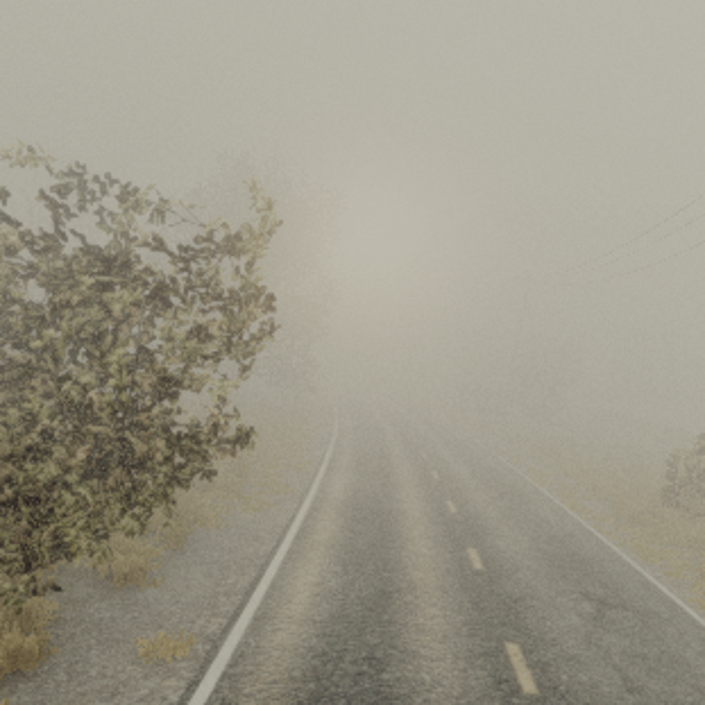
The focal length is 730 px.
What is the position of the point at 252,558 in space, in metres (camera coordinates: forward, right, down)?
(14.02, -1.66, 3.80)

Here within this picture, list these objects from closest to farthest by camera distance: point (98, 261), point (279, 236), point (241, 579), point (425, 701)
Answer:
1. point (425, 701)
2. point (98, 261)
3. point (241, 579)
4. point (279, 236)

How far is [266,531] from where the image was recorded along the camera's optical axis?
1613 cm

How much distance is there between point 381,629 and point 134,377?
15.5ft

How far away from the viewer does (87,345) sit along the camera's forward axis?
33.8ft

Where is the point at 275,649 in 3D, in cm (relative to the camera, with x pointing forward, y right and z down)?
(952, -85, 371)

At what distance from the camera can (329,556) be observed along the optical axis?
1379 cm

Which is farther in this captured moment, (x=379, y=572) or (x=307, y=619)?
(x=379, y=572)

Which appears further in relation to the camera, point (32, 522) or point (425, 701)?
point (32, 522)

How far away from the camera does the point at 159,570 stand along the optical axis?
43.1ft

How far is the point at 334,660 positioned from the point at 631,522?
1378cm

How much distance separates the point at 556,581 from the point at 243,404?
1269 inches

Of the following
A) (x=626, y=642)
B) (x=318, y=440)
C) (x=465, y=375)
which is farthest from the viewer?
(x=465, y=375)

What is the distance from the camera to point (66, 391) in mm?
9380

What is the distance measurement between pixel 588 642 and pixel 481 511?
872 cm

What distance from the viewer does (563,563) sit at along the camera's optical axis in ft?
46.6

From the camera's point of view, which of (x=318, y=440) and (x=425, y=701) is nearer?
(x=425, y=701)

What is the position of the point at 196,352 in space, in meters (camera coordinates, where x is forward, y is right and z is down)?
(8.58, -1.64, 0.01)

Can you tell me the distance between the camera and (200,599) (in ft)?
38.7

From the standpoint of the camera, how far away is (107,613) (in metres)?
11.1
